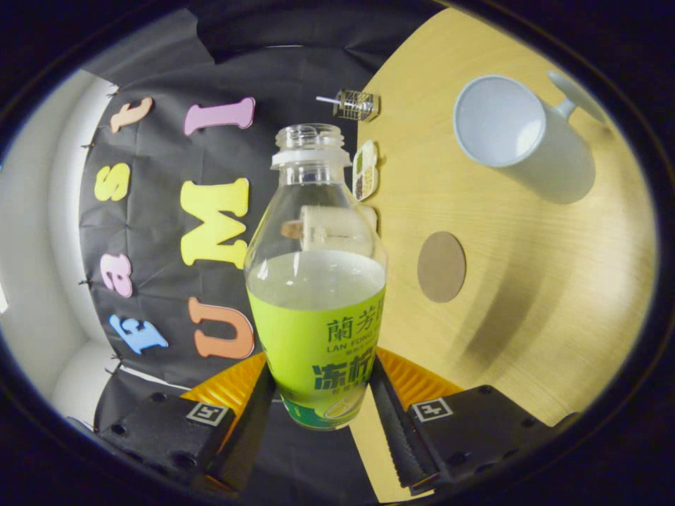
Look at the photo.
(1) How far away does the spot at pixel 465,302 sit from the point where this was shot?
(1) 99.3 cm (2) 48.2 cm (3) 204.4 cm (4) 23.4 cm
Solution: 4
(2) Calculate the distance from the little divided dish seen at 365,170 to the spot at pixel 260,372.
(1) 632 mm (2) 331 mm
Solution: 1
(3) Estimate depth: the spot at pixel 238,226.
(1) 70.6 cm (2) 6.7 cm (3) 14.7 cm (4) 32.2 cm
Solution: 1
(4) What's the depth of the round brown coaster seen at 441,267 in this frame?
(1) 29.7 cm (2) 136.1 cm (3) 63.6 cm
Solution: 1
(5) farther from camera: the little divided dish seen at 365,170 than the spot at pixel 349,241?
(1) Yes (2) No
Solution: 1
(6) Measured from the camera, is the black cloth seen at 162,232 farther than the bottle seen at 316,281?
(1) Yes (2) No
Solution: 1
